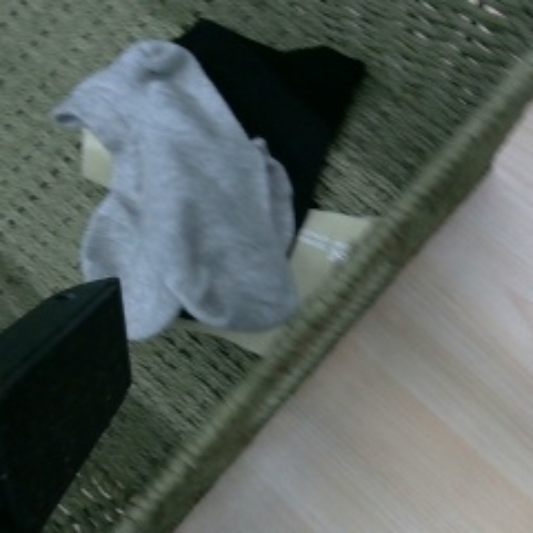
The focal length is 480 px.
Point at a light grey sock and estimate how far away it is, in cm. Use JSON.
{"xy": [192, 225], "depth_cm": 19.0}
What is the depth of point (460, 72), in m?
0.204
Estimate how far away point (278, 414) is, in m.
0.242
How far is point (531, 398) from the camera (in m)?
0.228
